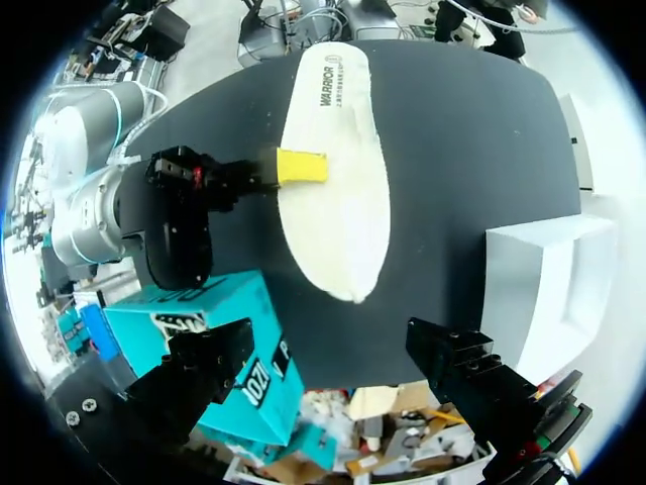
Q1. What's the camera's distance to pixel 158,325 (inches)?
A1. That's 9.0 in.

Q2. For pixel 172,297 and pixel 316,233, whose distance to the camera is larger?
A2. I'd go with pixel 172,297.

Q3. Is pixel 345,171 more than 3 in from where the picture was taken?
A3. Yep

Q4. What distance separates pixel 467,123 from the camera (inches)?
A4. It's 10.1 in away.

